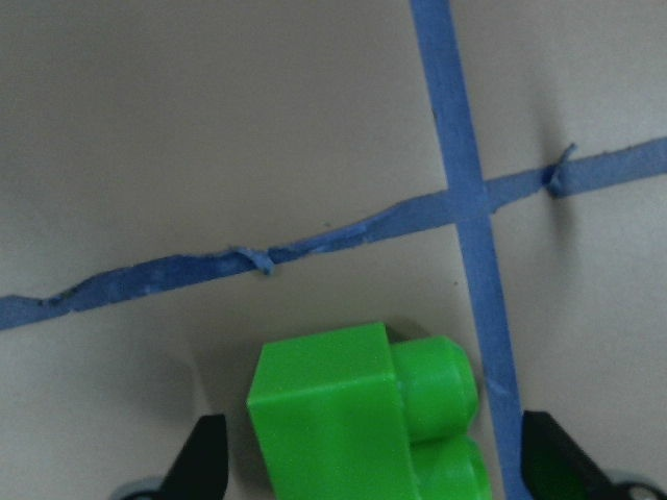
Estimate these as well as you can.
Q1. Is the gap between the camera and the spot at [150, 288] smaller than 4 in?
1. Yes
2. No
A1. 2

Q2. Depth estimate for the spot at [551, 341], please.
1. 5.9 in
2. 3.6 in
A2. 1

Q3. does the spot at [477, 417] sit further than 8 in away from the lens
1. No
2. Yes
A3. 1

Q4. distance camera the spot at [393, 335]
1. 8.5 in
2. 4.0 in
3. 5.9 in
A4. 3

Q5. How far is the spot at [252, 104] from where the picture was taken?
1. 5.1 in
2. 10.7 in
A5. 1

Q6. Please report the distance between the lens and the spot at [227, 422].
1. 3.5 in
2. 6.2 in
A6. 2

